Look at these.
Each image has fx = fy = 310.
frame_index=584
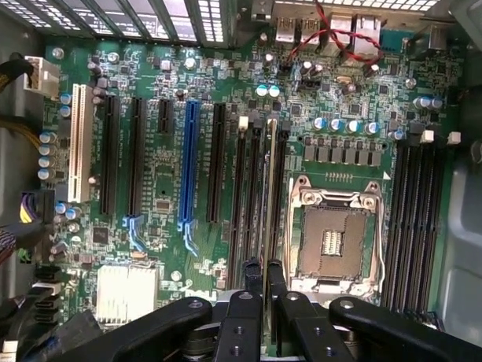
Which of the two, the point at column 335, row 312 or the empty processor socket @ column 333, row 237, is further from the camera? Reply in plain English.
The empty processor socket @ column 333, row 237.

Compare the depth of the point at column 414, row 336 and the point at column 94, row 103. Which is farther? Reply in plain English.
The point at column 94, row 103 is farther.

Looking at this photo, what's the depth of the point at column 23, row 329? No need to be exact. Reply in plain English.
About 212 mm.

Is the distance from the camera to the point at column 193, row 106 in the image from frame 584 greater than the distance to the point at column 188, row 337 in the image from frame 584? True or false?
true

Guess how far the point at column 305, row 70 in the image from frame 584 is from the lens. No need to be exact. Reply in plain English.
The depth is 230 mm.

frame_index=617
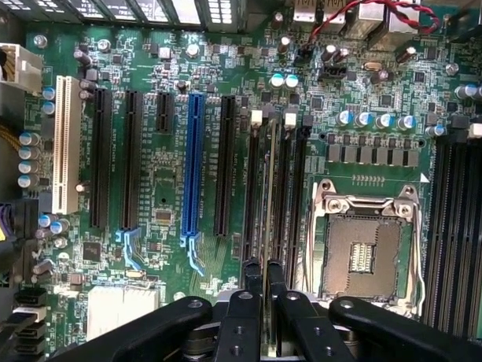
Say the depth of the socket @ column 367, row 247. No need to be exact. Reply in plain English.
I'd estimate 207 mm.

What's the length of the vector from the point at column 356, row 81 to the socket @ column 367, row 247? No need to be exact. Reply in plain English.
Somewhere around 110 mm.

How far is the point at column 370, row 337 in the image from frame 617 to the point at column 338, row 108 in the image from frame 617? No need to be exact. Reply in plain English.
Estimated: 148 mm.

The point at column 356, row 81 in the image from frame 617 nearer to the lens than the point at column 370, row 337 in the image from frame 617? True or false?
false

